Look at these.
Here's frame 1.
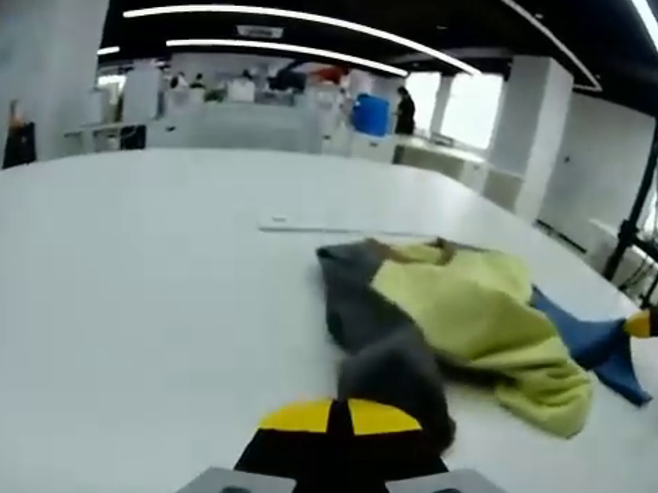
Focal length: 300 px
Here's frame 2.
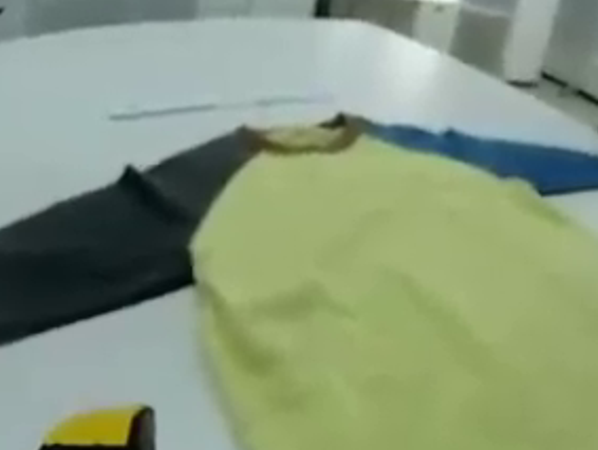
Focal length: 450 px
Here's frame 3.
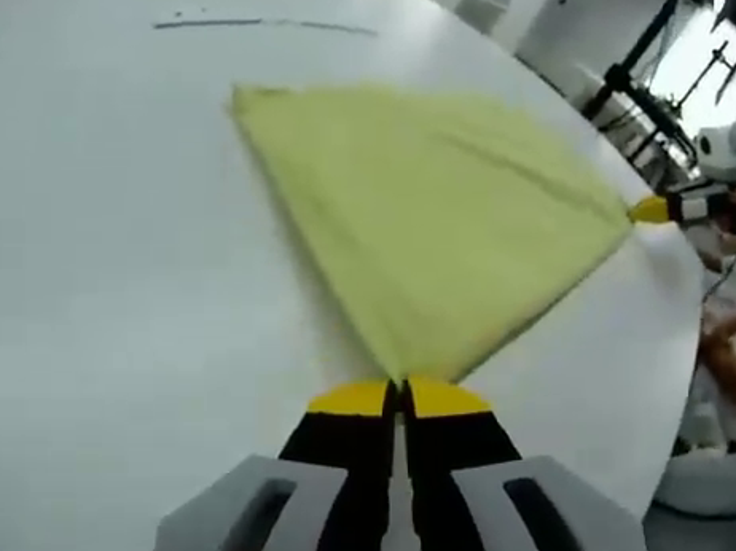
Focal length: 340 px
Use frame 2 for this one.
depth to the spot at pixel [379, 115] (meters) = 0.549
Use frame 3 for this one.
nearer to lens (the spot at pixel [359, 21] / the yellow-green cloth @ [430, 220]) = yellow-green cloth @ [430, 220]
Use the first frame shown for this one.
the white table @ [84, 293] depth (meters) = 0.214
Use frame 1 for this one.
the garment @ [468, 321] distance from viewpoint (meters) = 0.199
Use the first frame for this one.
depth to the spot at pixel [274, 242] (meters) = 0.364
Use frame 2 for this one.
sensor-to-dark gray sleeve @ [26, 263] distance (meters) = 0.264
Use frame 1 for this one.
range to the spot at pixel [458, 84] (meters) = 4.941
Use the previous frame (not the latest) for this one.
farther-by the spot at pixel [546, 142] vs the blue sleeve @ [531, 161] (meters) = 0.079
